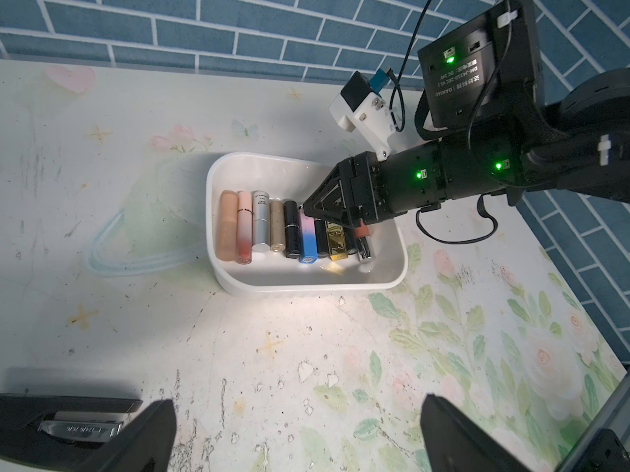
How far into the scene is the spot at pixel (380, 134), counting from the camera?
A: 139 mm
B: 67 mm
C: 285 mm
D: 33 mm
C: 285 mm
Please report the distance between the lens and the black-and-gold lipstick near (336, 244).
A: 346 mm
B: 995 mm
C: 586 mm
A: 346 mm
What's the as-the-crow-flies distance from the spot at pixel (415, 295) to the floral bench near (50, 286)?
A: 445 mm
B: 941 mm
A: 445 mm
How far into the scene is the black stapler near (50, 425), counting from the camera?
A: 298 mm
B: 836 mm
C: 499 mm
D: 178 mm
D: 178 mm
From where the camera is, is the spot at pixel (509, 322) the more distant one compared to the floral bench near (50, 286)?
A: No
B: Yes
B: Yes
